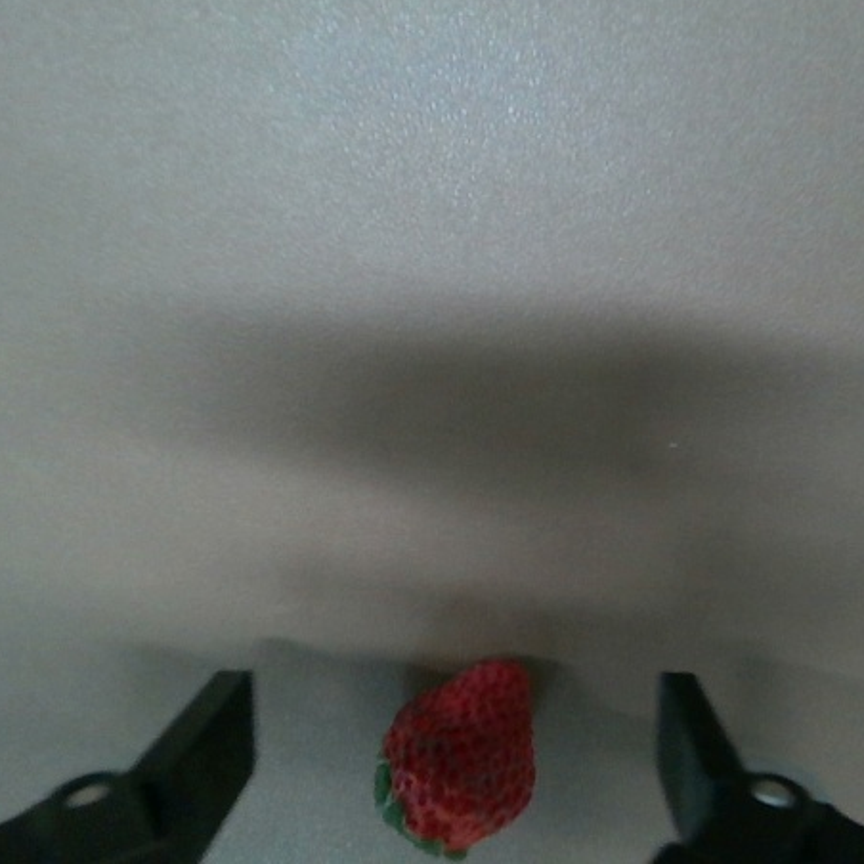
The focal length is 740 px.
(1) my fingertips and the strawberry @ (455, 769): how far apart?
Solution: I estimate 22 millimetres.
